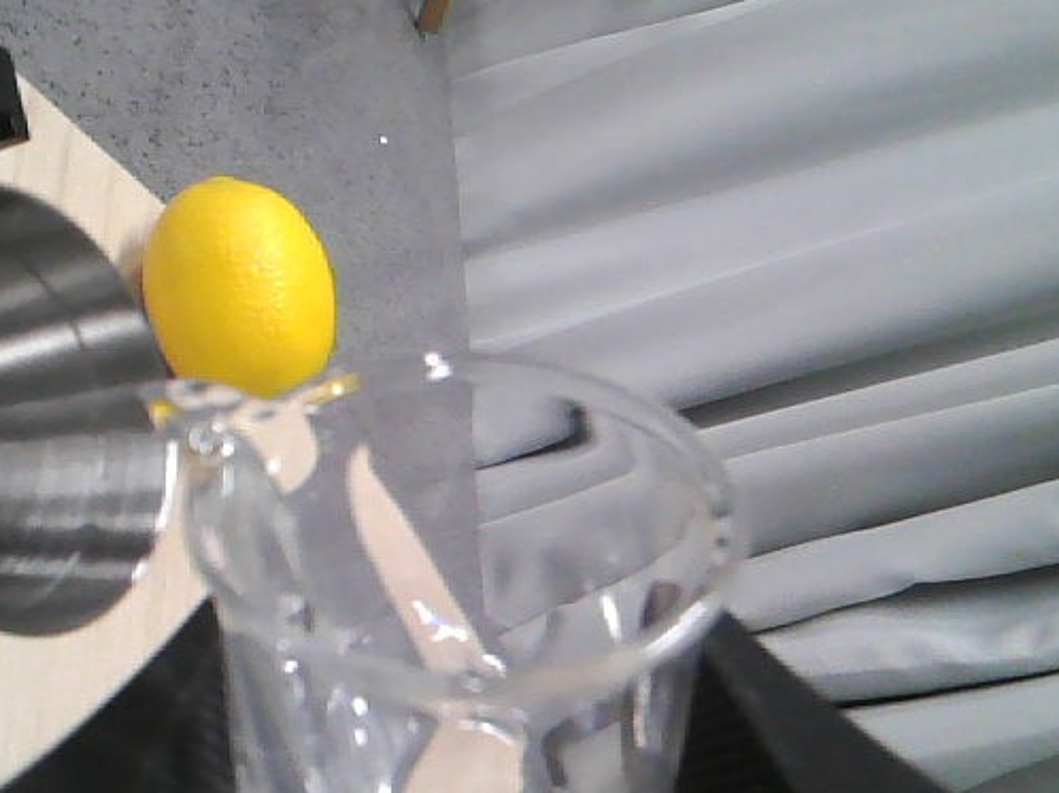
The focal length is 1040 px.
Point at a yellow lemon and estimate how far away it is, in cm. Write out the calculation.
Pixel: (239, 298)
Opposite edges: (143, 285), (332, 285)
Size in pixels = 332 - 143 = 189 px
Actual size ≈ 6.3 cm
Distance = focal length * actual size / size in pixels = 1040 * 6.3 / 189 = 34.7 cm
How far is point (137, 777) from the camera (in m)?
0.077
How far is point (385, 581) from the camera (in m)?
0.117
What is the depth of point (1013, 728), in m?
0.519
